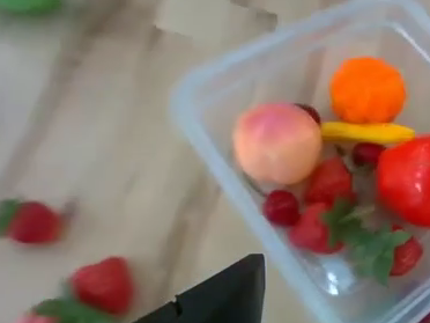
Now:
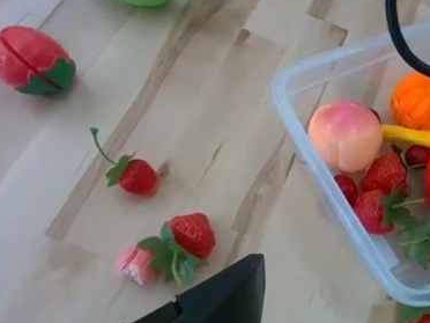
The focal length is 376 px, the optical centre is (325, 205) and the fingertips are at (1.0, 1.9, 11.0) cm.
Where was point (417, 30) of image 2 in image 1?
[354, 7]
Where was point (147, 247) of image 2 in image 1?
[44, 312]
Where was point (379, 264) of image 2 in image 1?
[324, 297]
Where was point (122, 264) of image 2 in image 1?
out of view
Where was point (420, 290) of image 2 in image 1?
out of view
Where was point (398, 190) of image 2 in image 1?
[344, 200]
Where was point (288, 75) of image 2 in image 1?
[195, 81]
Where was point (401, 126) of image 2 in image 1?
[344, 122]
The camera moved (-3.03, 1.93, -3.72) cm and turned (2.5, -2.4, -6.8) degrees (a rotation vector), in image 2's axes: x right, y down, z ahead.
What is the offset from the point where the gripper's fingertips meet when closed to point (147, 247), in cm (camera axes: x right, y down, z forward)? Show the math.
In image 1: (44, 312)
Lens distortion: small
Without the rotation = (44, 312) rotated by (-2.5, 2.4, 6.8) degrees = (54, 294)
Shift in x = 54 - 147 = -93 px
Pixels from centre = 54 - 325 = -271 px
Depth = (focal length * move right - pixels from centre * move ahead) / shift = (376 * (-3.03) - (-271) * (-3.72)) / (-93) = (-1139.28 - 1008.12) / (-93) = -2147.4 / (-93) = 23.1 cm
Right of the camera ~ -11.1 cm
Down from the camera ~ 2.6 cm
Offset = (right, down, depth) - fingertips = (-11.1, 2.6, 23.1) - (1.0, 1.9, 11.0) = (-12.1, 0.7, 12.1) cm
If I closed now, would that point be between the fingertips? no
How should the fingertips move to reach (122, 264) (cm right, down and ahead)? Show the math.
In image 1: out of view, so can't triangulate
Depth by eye ~ 22.5 cm
Right of the camera ~ -12.3 cm
Down from the camera ~ 3.6 cm
Offset = (right, down, depth) - fingertips = (-12.3, 3.6, 22.5) - (1.0, 1.9, 11.0) = (-13.3, 1.7, 11.5) cm
If I closed now, would that point be between the fingertips? no
